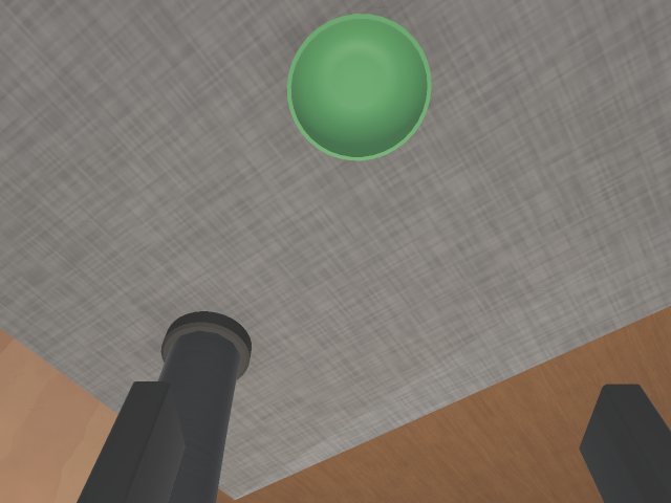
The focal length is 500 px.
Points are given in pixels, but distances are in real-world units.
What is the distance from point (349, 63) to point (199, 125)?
130 millimetres

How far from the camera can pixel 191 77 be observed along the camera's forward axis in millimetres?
388

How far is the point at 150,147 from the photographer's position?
1.369 feet

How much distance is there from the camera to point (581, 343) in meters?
0.54

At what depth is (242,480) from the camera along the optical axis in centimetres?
65.8

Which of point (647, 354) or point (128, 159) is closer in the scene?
point (128, 159)

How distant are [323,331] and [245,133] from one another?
8.71 inches

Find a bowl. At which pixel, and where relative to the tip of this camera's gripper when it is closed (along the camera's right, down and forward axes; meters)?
(359, 87), offset (0.007, -0.167, 0.269)

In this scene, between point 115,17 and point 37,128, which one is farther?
point 37,128

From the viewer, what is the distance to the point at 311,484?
67.02 inches

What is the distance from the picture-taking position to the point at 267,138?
1.363 feet

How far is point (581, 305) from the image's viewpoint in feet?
1.69

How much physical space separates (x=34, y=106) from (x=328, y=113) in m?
0.23

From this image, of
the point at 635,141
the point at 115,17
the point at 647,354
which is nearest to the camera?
the point at 115,17

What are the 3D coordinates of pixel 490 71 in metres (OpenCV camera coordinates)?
(0.119, -0.139, 0.390)

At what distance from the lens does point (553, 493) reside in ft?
5.75

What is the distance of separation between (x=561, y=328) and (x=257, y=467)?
0.41 metres

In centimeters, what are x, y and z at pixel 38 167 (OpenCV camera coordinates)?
(-25.0, -7.1, 42.5)
